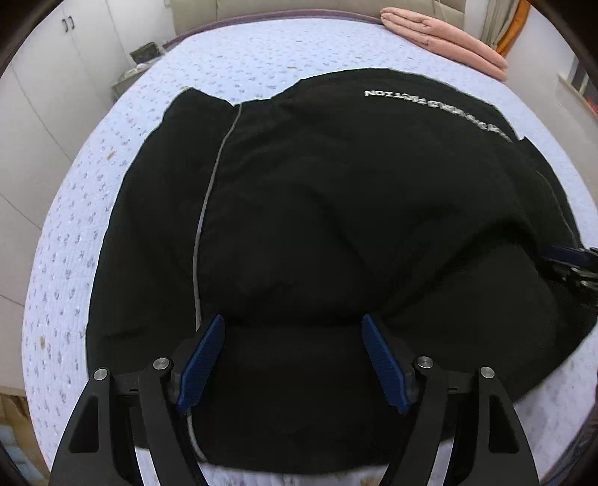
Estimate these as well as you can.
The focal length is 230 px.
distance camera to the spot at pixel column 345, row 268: 12 centimetres
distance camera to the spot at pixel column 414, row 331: 11 centimetres
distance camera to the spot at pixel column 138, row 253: 12 centimetres
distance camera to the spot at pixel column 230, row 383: 10 centimetres
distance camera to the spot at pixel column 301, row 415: 9 centimetres
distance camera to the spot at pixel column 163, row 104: 35 centimetres
